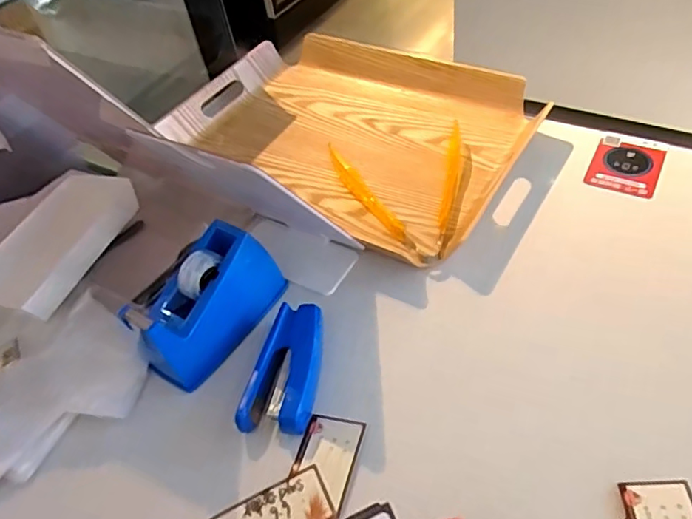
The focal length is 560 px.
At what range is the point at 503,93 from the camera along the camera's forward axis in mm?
702

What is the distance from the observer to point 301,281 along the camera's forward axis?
24.53 inches

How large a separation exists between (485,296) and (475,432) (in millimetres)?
139

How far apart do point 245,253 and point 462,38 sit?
1.766 meters

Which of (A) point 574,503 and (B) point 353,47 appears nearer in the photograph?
(A) point 574,503

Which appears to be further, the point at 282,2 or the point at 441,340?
the point at 282,2

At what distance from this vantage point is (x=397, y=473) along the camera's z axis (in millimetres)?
440

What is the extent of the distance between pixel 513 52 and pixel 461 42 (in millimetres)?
190

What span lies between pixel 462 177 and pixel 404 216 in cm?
9.3

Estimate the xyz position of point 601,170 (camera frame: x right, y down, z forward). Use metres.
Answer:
(0.292, -0.102, 0.626)

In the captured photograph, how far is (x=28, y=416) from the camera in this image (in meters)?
0.488

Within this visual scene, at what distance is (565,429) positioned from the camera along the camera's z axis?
1.448ft

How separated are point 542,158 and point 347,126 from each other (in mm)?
250

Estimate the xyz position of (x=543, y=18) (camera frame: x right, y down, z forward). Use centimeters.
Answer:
(67.7, -82.4, 188.3)

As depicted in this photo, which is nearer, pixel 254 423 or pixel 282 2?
pixel 254 423

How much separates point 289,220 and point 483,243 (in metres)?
0.210

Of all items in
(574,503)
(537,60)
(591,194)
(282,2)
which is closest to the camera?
(574,503)

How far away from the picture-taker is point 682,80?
5.842 feet

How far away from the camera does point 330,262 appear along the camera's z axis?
608 mm

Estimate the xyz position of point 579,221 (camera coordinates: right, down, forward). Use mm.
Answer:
(248, -41, 583)

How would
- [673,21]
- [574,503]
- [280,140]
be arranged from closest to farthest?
[574,503] < [280,140] < [673,21]

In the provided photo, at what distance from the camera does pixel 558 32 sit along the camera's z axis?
1889 mm

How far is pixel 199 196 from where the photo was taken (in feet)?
2.121
